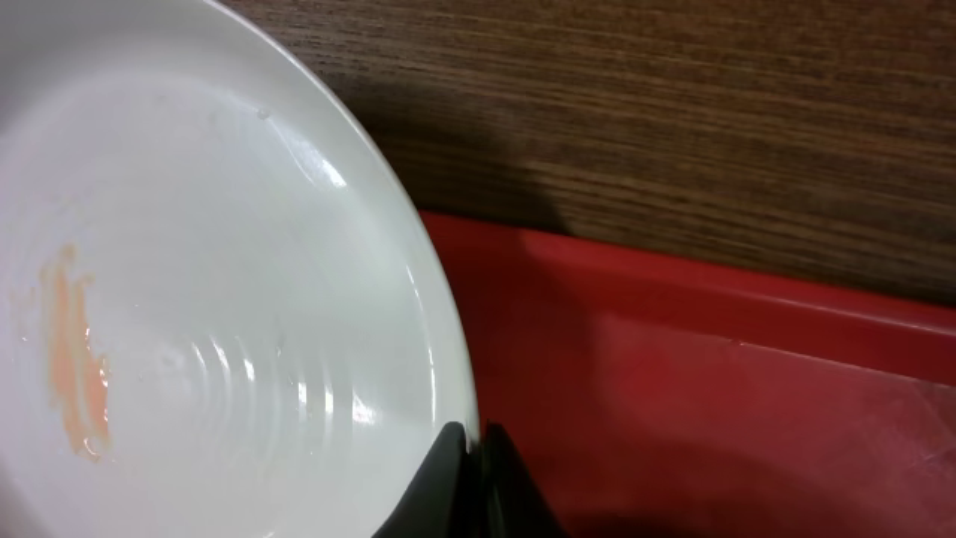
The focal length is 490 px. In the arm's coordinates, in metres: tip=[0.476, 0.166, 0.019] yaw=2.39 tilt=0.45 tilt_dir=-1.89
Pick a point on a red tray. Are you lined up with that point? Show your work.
Red tray: at (717, 404)
Spot straight below the gripper: (494, 406)
Error right in the image ≈ 0.051 m
Error up in the image ≈ 0.004 m
Image right, in the arm's axes = (cos(yaw), sin(yaw)) = (cos(2.39), sin(2.39)) = (-0.731, 0.683)
Image up, in the arm's axes = (-sin(yaw), cos(yaw)) = (-0.683, -0.731)
Move = error right × image right + error up × image up = 0.051 × (-0.731, 0.683) + 0.004 × (-0.683, -0.731) = (-0.040, 0.032) m
Target = tip + move = (0.476, 0.166) + (-0.040, 0.032) = (0.436, 0.198) m
Length of the move = √((-0.040)² + 0.032²) = 0.051 m
Lined up (within 0.02 m)? 0.051 ≥ 0.02, so no
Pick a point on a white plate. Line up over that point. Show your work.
White plate: at (224, 299)
Spot straight below the gripper: (494, 406)
Error right in the image ≈ -0.062 m
Error up in the image ≈ 0.025 m
Image right, in the arm's axes = (cos(yaw), sin(yaw)) = (cos(2.39), sin(2.39)) = (-0.731, 0.683)
Image up, in the arm's axes = (-sin(yaw), cos(yaw)) = (-0.683, -0.731)
Move = error right × image right + error up × image up = -0.062 × (-0.731, 0.683) + 0.025 × (-0.683, -0.731) = (0.028, -0.061) m
Target = tip + move = (0.476, 0.166) + (0.028, -0.061) = (0.504, 0.105) m
Length of the move = √(0.028² + (-0.061)²) = 0.067 m
Already lined up (within 0.02 m)? 0.067 ≥ 0.02, so no
